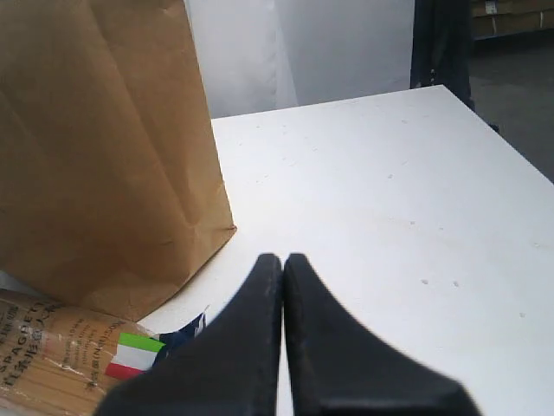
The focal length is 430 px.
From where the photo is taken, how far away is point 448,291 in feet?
1.119

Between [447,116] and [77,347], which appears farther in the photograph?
[447,116]

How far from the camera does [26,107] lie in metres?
0.259

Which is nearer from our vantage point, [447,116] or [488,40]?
[447,116]

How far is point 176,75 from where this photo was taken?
1.026ft

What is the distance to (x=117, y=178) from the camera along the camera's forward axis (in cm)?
30.3

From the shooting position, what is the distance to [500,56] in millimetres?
2682

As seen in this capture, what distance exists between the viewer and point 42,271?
34.5cm

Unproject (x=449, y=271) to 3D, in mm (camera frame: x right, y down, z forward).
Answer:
(144, 68, 358)

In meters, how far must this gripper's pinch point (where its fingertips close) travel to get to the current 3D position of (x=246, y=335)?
0.047

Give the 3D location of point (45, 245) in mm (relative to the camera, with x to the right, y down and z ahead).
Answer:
(-178, 42, 331)

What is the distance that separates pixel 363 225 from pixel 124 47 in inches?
10.49

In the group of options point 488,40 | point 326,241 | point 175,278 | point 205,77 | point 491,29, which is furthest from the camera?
point 488,40

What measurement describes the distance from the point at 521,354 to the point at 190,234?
25.8 cm

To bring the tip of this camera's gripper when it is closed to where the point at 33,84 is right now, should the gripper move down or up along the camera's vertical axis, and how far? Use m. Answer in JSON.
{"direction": "up", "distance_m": 0.096}

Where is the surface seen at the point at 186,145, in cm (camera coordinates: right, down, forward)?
(-7.1, -3.6, 33.6)

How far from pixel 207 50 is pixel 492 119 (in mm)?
1726

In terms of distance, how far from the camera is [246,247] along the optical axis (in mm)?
417

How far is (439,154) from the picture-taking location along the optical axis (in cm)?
51.3

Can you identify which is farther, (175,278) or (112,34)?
(175,278)

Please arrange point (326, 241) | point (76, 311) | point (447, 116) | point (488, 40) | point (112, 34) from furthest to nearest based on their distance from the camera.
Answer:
1. point (488, 40)
2. point (447, 116)
3. point (326, 241)
4. point (76, 311)
5. point (112, 34)

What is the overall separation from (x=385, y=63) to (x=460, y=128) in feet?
1.036

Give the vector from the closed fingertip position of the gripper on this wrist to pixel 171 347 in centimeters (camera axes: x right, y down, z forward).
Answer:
(-6.9, 6.6, 15.4)

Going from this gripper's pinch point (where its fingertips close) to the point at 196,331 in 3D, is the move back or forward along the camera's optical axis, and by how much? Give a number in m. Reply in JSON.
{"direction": "forward", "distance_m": 0.171}

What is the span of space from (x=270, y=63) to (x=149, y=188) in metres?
0.497

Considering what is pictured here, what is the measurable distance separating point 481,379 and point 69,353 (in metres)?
0.276

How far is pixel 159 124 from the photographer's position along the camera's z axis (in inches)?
12.26
